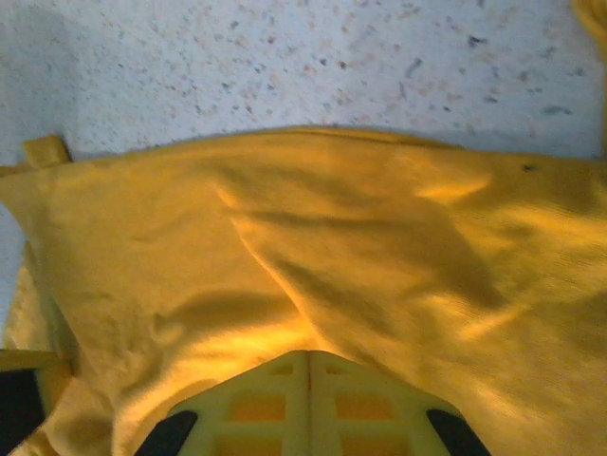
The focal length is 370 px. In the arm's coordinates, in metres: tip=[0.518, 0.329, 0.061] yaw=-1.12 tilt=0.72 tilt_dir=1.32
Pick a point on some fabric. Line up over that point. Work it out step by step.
Fabric: at (443, 266)
Spot straight below the gripper: (372, 332)
Error right in the image ≈ 0.023 m
Error up in the image ≈ 0.024 m
Image right, in the arm's axes = (cos(yaw), sin(yaw)) = (cos(-1.12), sin(-1.12)) = (0.436, -0.900)
Image up, in the arm's axes = (-sin(yaw), cos(yaw)) = (0.900, 0.436)
Move = error right · image right + error up · image up = 0.023 · (0.436, -0.900) + 0.024 · (0.900, 0.436) = (0.032, -0.010) m
New position = tip + move = (0.518, 0.329) + (0.032, -0.010) = (0.550, 0.319) m
Distance to move = √(0.032² + (-0.010)²) = 0.034 m
Lined up to begin with (within 0.02 m)? 0.034 ≥ 0.02, so no
